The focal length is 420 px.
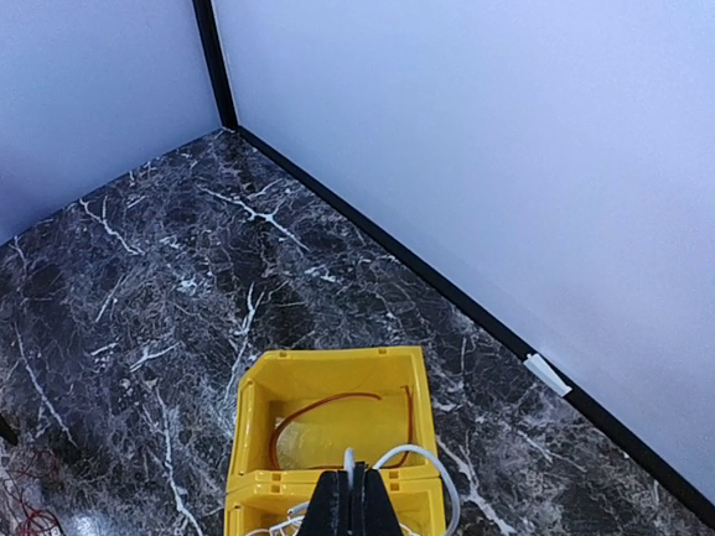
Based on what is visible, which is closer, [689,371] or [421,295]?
[689,371]

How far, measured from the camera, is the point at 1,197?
63.6cm

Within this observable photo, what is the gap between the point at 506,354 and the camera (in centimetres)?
44.3

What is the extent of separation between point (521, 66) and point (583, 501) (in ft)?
1.29

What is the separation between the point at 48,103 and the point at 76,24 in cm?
16.0

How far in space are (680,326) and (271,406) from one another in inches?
15.46

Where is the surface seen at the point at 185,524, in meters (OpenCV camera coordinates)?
(-0.161, 0.242, 0.328)

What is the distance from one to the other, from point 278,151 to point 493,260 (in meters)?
0.50

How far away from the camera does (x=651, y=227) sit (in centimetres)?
27.8

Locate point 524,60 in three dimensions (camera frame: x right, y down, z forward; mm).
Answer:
(137, -169, 300)

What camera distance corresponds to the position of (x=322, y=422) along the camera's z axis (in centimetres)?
39.9

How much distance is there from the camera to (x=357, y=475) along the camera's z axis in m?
0.09

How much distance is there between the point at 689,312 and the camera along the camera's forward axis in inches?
10.78

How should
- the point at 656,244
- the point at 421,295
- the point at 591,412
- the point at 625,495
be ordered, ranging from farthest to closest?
1. the point at 421,295
2. the point at 591,412
3. the point at 625,495
4. the point at 656,244

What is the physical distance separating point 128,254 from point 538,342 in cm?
58.7

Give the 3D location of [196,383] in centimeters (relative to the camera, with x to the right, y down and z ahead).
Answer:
(-17.8, 12.8, 43.7)

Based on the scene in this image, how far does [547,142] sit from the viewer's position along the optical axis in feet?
1.07

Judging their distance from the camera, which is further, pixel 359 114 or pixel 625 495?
pixel 359 114

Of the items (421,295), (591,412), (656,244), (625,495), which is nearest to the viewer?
(656,244)

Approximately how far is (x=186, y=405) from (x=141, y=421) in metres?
0.06

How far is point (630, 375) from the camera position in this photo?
355mm

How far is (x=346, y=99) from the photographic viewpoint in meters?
0.53

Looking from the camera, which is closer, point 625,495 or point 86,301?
point 625,495
